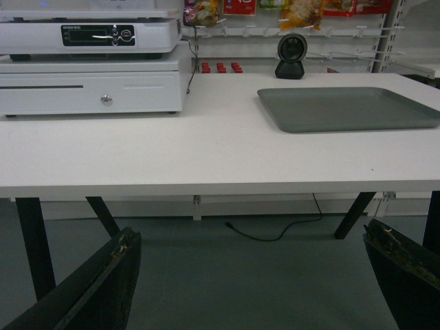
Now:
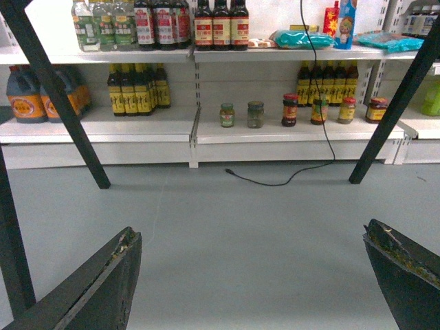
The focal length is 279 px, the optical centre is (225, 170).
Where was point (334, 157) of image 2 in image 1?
[321, 212]
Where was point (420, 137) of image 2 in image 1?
[397, 197]
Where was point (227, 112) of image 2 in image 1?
hidden
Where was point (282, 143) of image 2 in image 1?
[276, 200]
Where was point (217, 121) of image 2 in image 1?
hidden
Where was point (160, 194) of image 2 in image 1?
[168, 250]
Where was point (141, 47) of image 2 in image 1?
hidden
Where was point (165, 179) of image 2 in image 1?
[172, 232]
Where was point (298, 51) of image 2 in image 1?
hidden
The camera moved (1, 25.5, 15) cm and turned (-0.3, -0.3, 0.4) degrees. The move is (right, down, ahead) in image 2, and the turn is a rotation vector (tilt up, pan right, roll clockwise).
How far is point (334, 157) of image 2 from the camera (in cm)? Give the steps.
In image 1: (321, 212)
Lens distortion: small
With the camera's turn undone = (321, 212) rotated by (0.3, 0.3, -0.4) degrees = (323, 210)
Parallax in y = 210 - 157 = 53 px
Pixels from centre = 210 - 170 = 40 px
Depth = (focal length * move down - pixels from centre * move ahead) / parallax = (279 * 25.5 - 40 * 15) / 53 = (7114.5 - 600) / 53 = 6514.5 / 53 = 122.9 cm
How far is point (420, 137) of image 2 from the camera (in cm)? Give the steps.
In image 1: (397, 197)
Lens distortion: small
With the camera's turn undone = (397, 197) rotated by (0.3, 0.3, -0.4) degrees = (399, 194)
Parallax in y = 194 - 137 = 57 px
Pixels from centre = 194 - 170 = 24 px
Depth = (focal length * move down - pixels from centre * move ahead) / parallax = (279 * 25.5 - 24 * 15) / 57 = (7114.5 - 360) / 57 = 6754.5 / 57 = 118.5 cm
